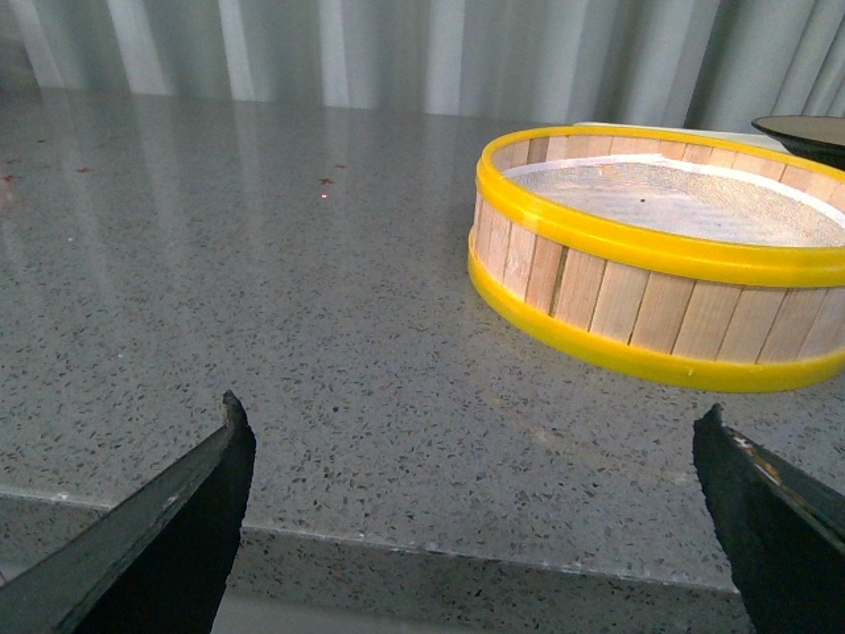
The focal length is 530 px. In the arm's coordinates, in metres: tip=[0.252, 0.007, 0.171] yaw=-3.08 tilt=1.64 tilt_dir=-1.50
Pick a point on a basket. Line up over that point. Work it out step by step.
Basket: at (737, 311)
Spot straight below the gripper: below the picture
Error right in the picture ≈ 0.118 m
Error up in the picture ≈ 0.109 m
Picture right, in the arm's axes = (cos(yaw), sin(yaw)) = (cos(-3.08), sin(-3.08)) = (-0.998, -0.062)
Picture up, in the arm's axes = (-sin(yaw), cos(yaw)) = (0.062, -0.998)
Move = error right · picture right + error up · picture up = 0.118 · (-0.998, -0.062) + 0.109 · (0.062, -0.998) = (-0.111, -0.116) m
Target = tip + move = (0.252, 0.007) + (-0.111, -0.116) = (0.141, -0.109) m
Distance to move = √((-0.111)² + (-0.116)²) = 0.161 m
Lined up already (within 0.02 m)? 0.161 ≥ 0.02, so no
